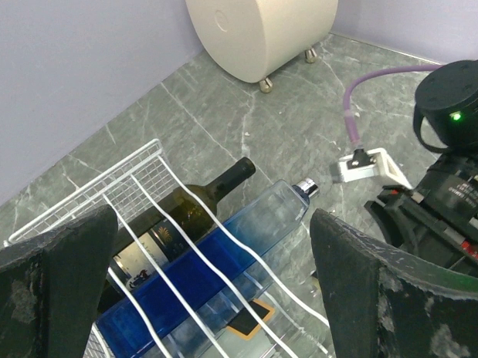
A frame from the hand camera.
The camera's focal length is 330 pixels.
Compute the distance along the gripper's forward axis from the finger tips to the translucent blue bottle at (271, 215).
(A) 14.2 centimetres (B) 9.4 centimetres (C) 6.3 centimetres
A
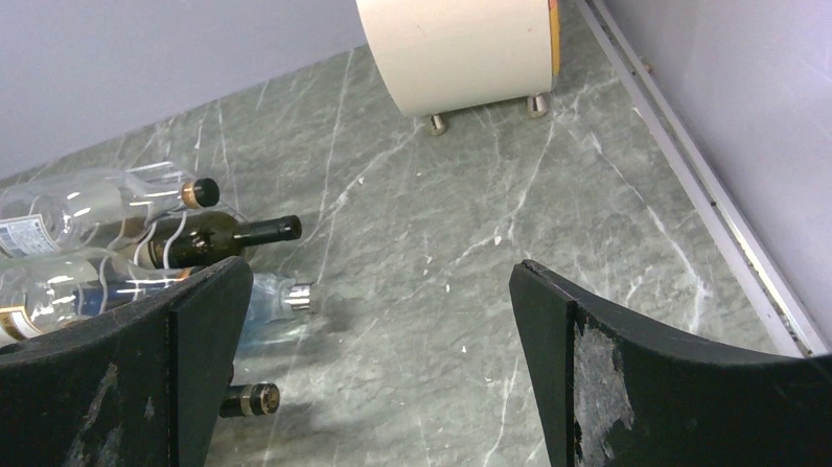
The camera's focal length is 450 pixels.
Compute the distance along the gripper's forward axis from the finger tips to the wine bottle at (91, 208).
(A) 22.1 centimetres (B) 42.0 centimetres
A
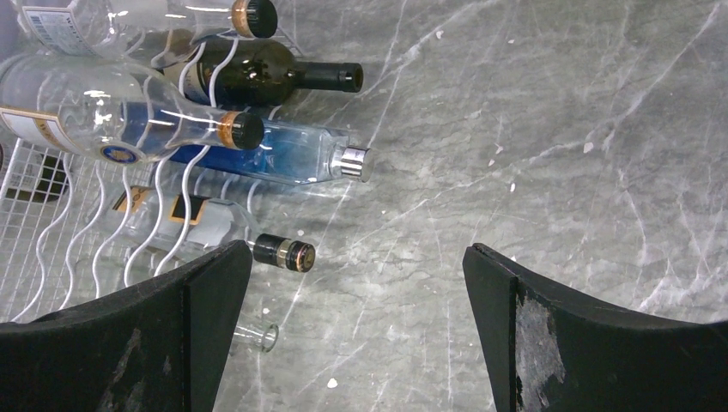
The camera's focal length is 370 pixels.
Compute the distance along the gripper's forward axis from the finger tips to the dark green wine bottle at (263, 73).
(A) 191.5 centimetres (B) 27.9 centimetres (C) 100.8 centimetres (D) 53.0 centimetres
B
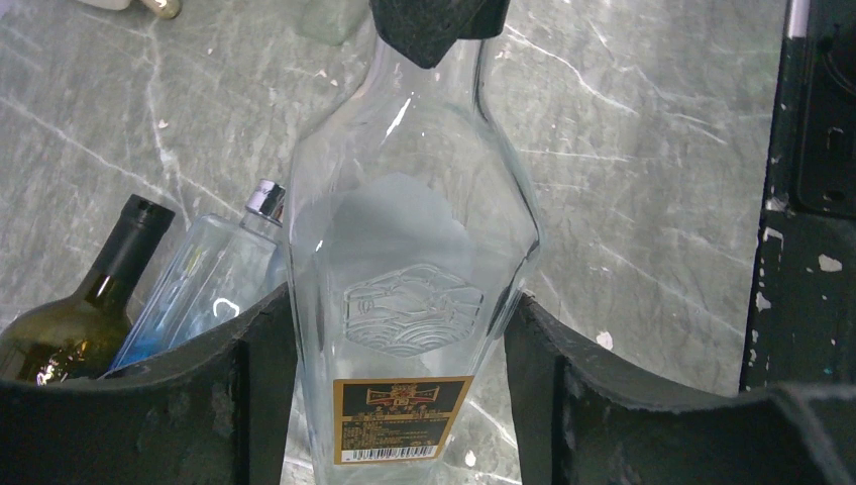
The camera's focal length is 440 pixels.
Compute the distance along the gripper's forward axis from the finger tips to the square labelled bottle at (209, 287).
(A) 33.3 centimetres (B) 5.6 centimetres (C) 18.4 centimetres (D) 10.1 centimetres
B
